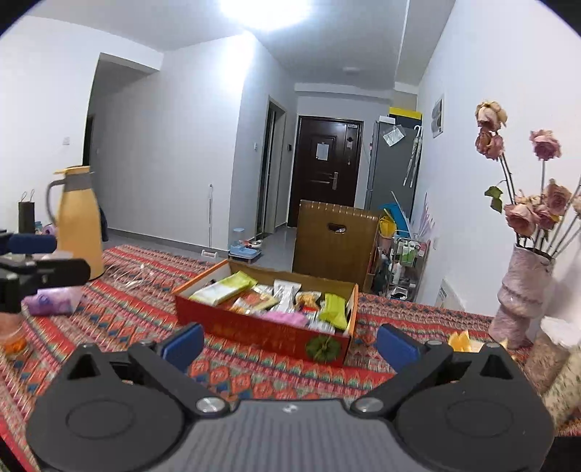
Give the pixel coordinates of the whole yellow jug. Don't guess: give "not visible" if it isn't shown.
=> (78, 222)
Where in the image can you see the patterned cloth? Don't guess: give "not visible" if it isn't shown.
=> (120, 312)
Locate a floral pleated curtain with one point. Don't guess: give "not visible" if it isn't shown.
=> not visible
